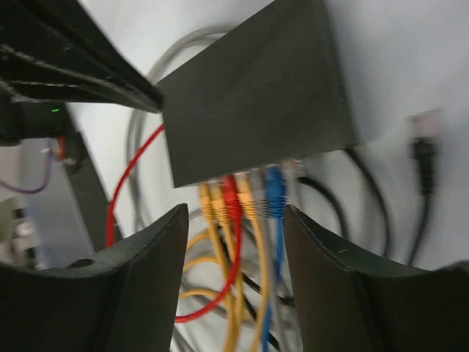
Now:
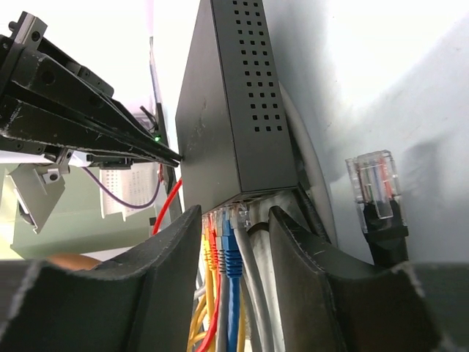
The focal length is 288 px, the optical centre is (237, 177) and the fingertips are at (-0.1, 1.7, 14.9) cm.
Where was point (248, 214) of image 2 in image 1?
[306, 165]
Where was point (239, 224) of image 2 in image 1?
[295, 174]
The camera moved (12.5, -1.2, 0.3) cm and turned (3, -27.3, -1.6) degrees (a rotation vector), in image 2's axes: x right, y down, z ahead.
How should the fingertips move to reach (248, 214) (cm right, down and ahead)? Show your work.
In image 1: (306, 165)
Lens distortion: small
With the camera's turn undone = (306, 165) rotated by (-3, 27.3, 1.6) degrees = (485, 184)
Disparity in x = 485 − 248 = 237 px
Pixels from centre = 485 − 237 = 248 px
Depth = (focal length × move right − pixels from centre × move ahead) / disparity = (288 × 12.5 − 248 × 0.3) / 237 = (3600 − 74.4) / 237 = 3525.6 / 237 = 14.9 cm
Right of the camera = (x − centre x) × depth / focal length = (248 − 237) × 14.9 / 288 = 0.6 cm
Down from the camera = (y − centre y) × depth / focal length = (214 − 177) × 14.9 / 288 = 1.9 cm
Offset = (right, down, depth) − fingertips = (0.6, 1.9, 14.9) − (-0.1, 1.7, 14.9) = (0.7, 0.2, 0.0) cm
If I closed now, would that point be between the fingertips? yes
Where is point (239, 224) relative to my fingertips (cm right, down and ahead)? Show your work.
In image 1: (295, 174)
Lens distortion: small
With the camera's turn undone = (295, 174) rotated by (-3, 27.3, 1.6) degrees = (468, 195)
Disparity in x = 468 − 239 = 229 px
Pixels from centre = 468 − 237 = 231 px
Depth = (focal length × move right − pixels from centre × move ahead) / disparity = (288 × 12.5 − 231 × 0.3) / 229 = (3600 − 69.3) / 229 = 3530.7 / 229 = 15.4 cm
Right of the camera = (x − centre x) × depth / focal length = (239 − 237) × 15.4 / 288 = 0.1 cm
Down from the camera = (y − centre y) × depth / focal length = (224 − 177) × 15.4 / 288 = 2.5 cm
Offset = (right, down, depth) − fingertips = (0.1, 2.5, 15.4) − (-0.1, 1.7, 14.9) = (0.2, 0.8, 0.5) cm
If I closed now, would that point be between the fingertips? yes
